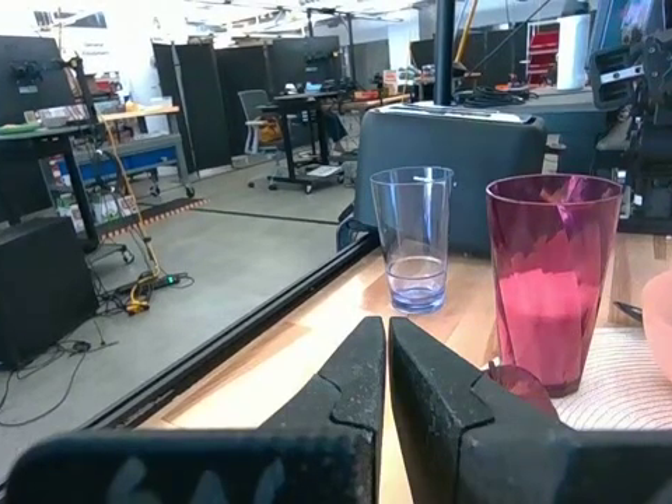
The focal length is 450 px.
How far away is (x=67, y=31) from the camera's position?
4.597 metres

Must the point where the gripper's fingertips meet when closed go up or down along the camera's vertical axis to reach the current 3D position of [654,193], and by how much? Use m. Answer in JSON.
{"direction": "up", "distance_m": 0.101}

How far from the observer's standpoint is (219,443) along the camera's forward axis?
0.115ft

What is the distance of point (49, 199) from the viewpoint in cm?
361.8

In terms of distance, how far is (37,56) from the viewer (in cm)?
274.6

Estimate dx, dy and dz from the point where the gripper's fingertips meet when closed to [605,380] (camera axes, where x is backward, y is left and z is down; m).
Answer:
(-0.245, -0.203, 0.082)

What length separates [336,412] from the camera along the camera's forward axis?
0.203 feet

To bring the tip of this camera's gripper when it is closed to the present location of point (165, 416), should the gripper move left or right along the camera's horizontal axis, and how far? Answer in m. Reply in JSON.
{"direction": "left", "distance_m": 0.153}

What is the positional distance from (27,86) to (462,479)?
3.390 m

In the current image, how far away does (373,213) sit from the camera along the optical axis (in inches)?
25.20

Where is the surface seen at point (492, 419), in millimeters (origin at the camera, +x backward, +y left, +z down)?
(-59, -21, 22)

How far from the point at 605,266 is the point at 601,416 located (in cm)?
10.8

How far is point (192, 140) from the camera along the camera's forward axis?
5.173m

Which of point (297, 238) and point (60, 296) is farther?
point (297, 238)

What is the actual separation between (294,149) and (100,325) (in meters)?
3.176

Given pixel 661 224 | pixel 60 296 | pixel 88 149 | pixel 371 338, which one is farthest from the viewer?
pixel 88 149

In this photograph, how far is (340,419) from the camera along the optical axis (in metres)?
0.060

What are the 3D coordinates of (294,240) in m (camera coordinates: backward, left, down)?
(-3.373, 0.305, -0.088)

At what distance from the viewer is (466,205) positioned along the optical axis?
57.3 cm

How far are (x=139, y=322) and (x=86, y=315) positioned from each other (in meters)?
0.312

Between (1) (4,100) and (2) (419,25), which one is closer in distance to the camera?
(1) (4,100)

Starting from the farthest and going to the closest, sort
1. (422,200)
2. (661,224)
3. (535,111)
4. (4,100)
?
(4,100)
(535,111)
(661,224)
(422,200)

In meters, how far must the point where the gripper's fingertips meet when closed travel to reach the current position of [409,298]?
0.384

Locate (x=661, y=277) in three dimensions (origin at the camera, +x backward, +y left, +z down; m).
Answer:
(-0.368, -0.270, 0.021)

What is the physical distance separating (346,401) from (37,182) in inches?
163.36

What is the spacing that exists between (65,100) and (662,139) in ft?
10.721

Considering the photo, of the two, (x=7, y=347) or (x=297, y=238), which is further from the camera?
(x=297, y=238)
